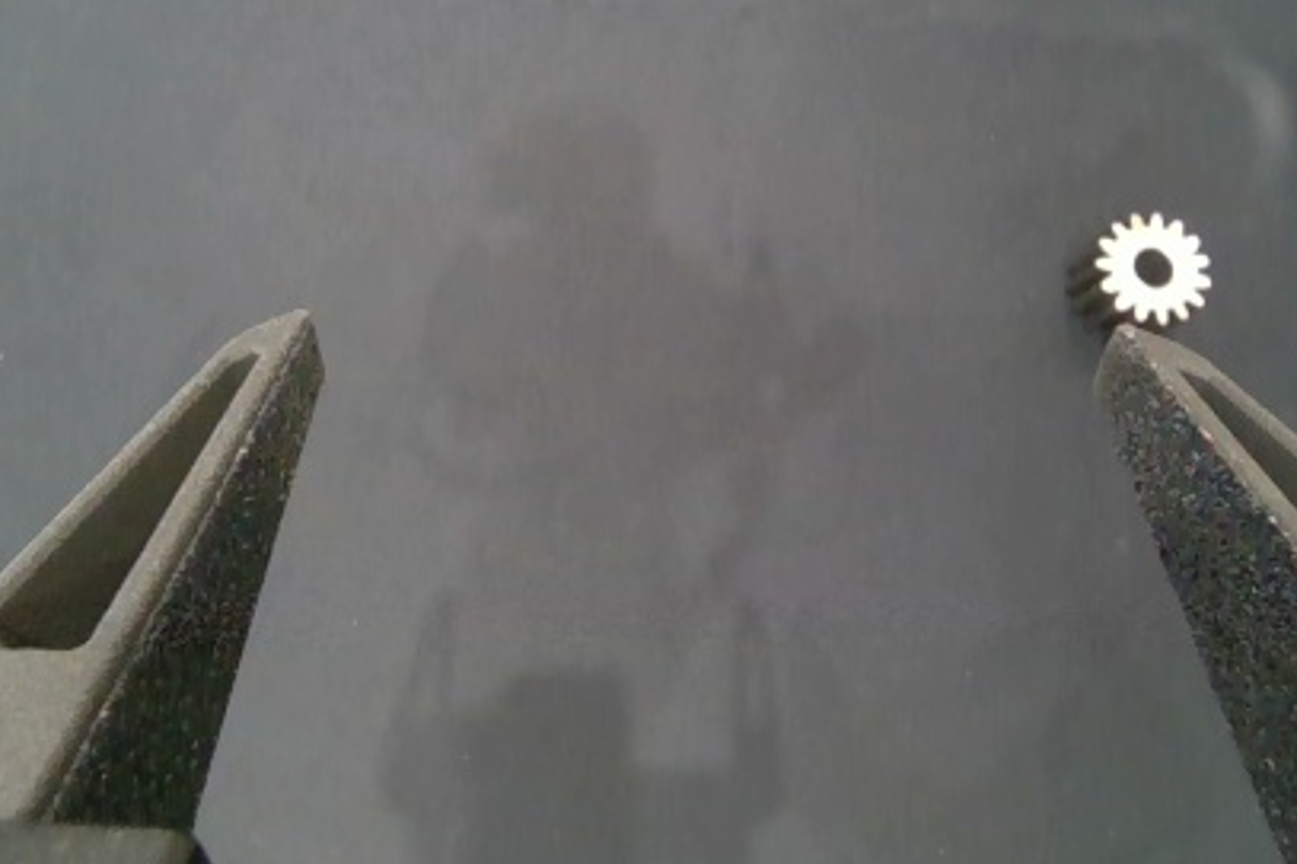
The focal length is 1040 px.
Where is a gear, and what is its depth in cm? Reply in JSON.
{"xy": [1145, 282], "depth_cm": 37.8}
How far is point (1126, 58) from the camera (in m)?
0.420
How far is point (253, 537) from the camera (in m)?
0.102
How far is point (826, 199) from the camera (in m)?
0.399
